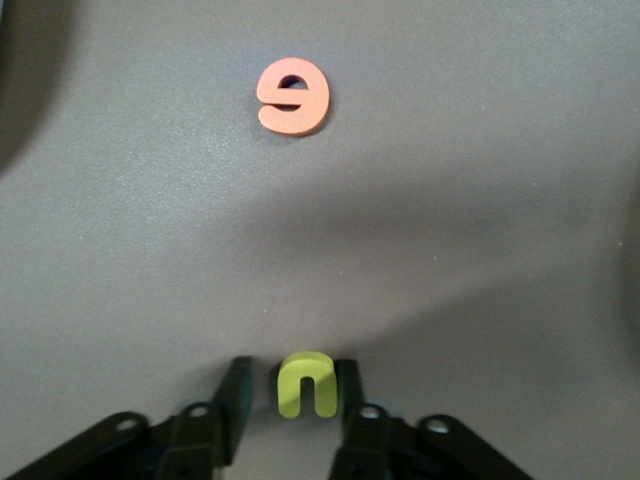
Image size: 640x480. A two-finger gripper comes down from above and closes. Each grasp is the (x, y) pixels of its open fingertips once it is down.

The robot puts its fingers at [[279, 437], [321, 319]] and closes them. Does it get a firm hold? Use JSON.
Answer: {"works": true}

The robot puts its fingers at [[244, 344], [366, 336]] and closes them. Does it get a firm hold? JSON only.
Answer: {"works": false, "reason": "slips"}

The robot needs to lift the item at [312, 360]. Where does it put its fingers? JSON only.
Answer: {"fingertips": [[253, 380], [362, 381]]}

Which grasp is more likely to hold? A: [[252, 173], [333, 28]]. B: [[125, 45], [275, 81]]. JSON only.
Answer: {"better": "A", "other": "finger_hits_object"}

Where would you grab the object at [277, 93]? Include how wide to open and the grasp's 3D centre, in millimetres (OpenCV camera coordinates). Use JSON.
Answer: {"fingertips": [[230, 123], [357, 80]], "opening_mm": 49, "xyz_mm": [-11, -51, 141]}

